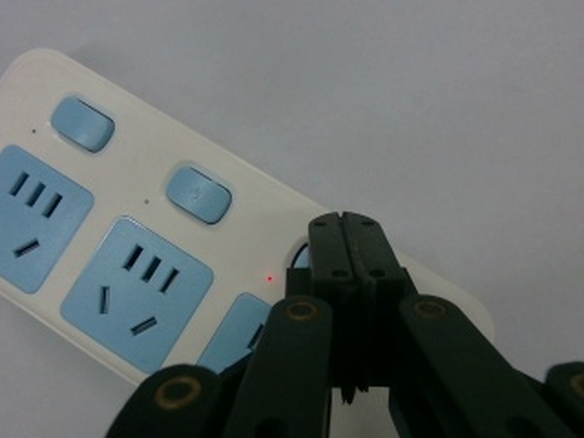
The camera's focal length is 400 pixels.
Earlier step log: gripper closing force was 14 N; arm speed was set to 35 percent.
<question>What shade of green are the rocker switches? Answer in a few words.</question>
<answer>They're blue, not green.</answer>
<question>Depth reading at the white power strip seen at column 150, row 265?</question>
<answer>11.4 cm</answer>
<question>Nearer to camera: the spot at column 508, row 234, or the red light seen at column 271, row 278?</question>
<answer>the red light seen at column 271, row 278</answer>
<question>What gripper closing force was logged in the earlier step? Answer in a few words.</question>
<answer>14 N</answer>
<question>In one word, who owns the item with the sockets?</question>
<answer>Unknown</answer>
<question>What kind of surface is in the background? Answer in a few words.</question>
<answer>A plain, pale grey-white surface.</answer>
